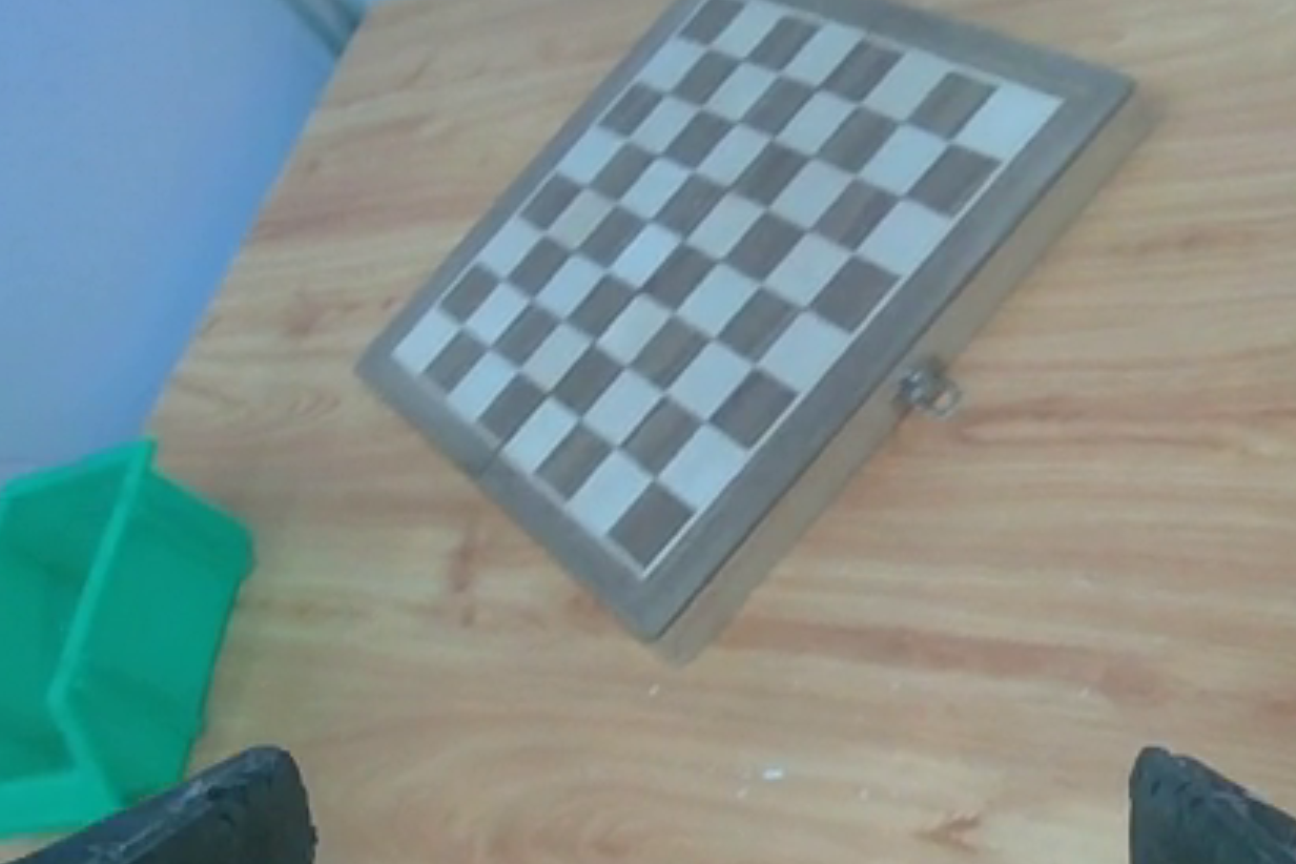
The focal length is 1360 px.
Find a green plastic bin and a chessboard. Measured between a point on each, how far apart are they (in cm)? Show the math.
Green plastic bin: at (58, 701), depth ≈ 59.3 cm
Chessboard: at (830, 159), depth ≈ 58.3 cm
Offset across the image ≈ 41.2 cm
Depth offset = 59.3 − 58.3 = 1.0 cm
Straight-line distance = √(offset across the image² + depth offset²) = √(41.2² + 1.0²) = 41.2 cm
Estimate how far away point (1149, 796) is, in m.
0.138
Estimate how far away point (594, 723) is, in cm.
54.1
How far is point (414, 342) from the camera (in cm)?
67.6
